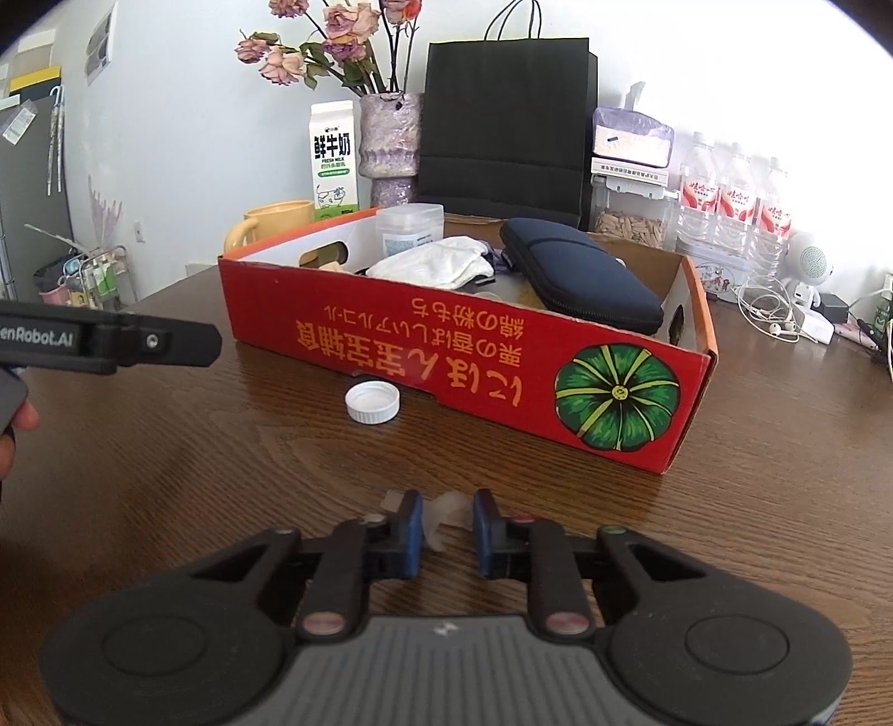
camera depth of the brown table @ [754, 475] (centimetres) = 19
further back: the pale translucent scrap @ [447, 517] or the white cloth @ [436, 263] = white cloth
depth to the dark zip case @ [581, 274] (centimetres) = 20
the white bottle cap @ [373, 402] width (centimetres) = 3
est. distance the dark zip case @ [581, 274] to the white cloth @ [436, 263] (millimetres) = 94
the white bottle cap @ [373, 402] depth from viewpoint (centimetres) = 23
